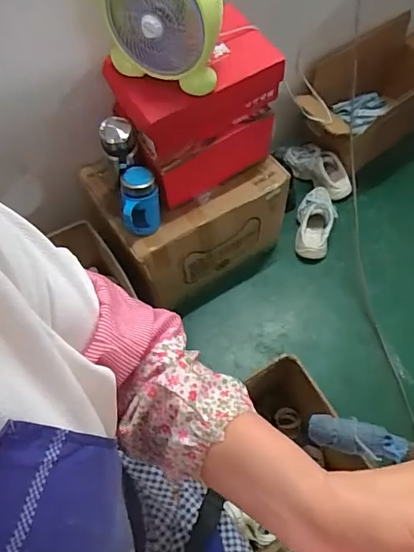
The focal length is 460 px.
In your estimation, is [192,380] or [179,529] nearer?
[192,380]

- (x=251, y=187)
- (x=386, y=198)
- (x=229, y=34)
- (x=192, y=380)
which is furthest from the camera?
(x=386, y=198)

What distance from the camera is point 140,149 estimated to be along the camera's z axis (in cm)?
102.1

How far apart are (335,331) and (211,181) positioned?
1.703 ft

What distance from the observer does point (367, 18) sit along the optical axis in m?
1.558

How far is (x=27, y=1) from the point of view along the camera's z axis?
3.135 feet

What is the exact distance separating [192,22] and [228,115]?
0.182m

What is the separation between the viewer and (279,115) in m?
1.380

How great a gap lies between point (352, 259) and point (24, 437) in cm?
121.8

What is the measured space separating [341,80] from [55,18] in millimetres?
819

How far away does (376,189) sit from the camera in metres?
1.404

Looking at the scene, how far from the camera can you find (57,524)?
24.2cm

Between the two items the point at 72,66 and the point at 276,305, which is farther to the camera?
the point at 276,305

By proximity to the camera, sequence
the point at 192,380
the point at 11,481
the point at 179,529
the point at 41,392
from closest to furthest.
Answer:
the point at 11,481
the point at 41,392
the point at 192,380
the point at 179,529

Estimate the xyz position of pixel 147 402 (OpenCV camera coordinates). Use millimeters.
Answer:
(-45, 97, 348)

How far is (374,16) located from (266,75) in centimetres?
85.9

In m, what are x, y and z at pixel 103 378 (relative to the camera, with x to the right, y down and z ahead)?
(-0.069, 0.068, 0.301)

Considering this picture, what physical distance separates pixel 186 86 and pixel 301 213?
588 millimetres

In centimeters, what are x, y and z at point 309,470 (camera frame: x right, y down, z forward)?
(6.4, 12.1, 28.2)

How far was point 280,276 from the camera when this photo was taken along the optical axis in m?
1.350

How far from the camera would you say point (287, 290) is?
4.318 feet

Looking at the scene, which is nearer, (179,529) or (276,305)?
(179,529)

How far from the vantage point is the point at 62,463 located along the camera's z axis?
0.812 feet
